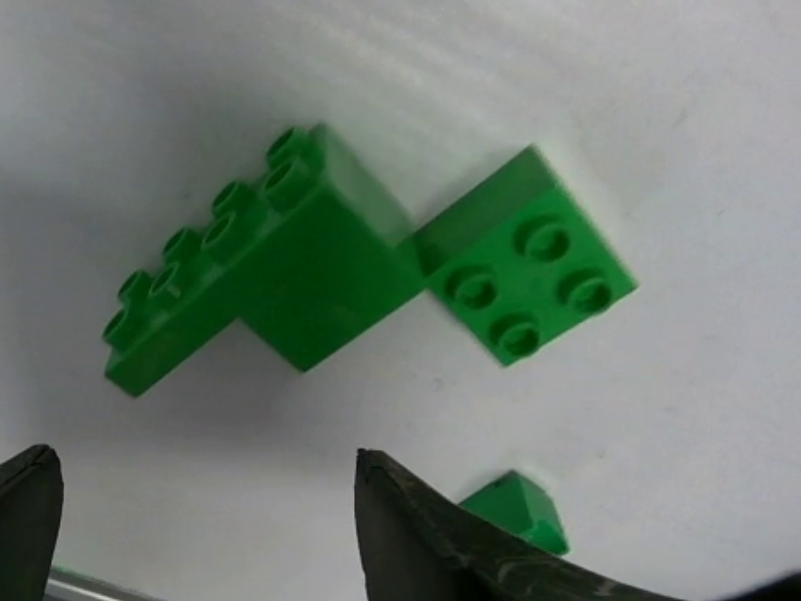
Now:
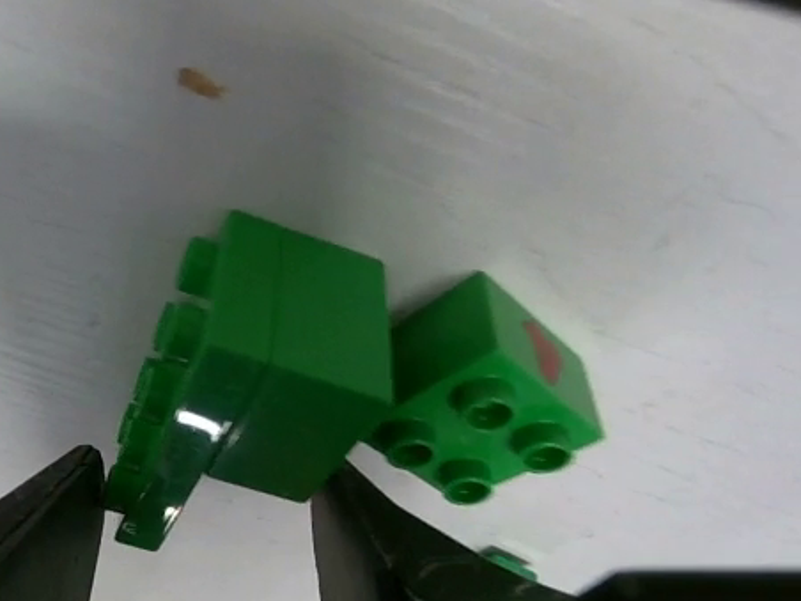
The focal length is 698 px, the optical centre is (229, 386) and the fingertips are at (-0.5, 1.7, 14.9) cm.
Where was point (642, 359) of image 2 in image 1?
[660, 242]
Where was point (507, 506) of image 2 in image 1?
[530, 415]
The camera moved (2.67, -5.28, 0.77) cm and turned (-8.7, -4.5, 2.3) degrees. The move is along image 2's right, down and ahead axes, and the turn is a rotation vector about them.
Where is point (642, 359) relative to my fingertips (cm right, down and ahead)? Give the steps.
In image 1: (660, 242)
Lens distortion: small
Corrected for the turn = (660, 242) rotated by (8.7, 4.5, -2.3) degrees = (754, 95)
Disparity in y = 95 − 359 = -264 px
Pixels from centre = 95 − 386 = -291 px
Depth = (focal length × move down − pixels from centre × move ahead) ÷ disparity = (698 × (-5.28) − (-291) × 0.77) ÷ (-264) = (-3685.44 − (-224.07)) ÷ (-264) = -3461.37 ÷ (-264) = 13.1 cm
Right of the camera = (x − centre x) × depth ÷ focal length = (642 − 229) × 13.1 ÷ 698 = 7.8 cm
Down from the camera = (y − centre y) × depth ÷ focal length = (359 − 386) × 13.1 ÷ 698 = -0.5 cm
Offset = (right, down, depth) − fingertips = (7.8, -0.5, 13.1) − (-0.5, 1.7, 14.9) = (8.3, -2.2, -1.8) cm
Is that point where the fingertips would close? no
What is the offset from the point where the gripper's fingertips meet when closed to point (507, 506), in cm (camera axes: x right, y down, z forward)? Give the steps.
In image 1: (530, 415)
Lens distortion: small
Corrected for the turn = (530, 415) rotated by (8.7, 4.5, -2.3) degrees = (599, 294)
Disparity in y = 294 − 506 = -212 px
Pixels from centre = 294 − 386 = -92 px
Depth = (focal length × move down − pixels from centre × move ahead) ÷ disparity = (698 × (-5.28) − (-92) × 0.77) ÷ (-212) = (-3685.44 − (-70.84)) ÷ (-212) = -3614.6 ÷ (-212) = 17.1 cm
Right of the camera = (x − centre x) × depth ÷ focal length = (507 − 229) × 17.1 ÷ 698 = 6.8 cm
Down from the camera = (y − centre y) × depth ÷ focal length = (506 − 386) × 17.1 ÷ 698 = 2.9 cm
Offset = (right, down, depth) − fingertips = (6.8, 2.9, 17.1) − (-0.5, 1.7, 14.9) = (7.3, 1.2, 2.2) cm
Is that point where the fingertips would close? no
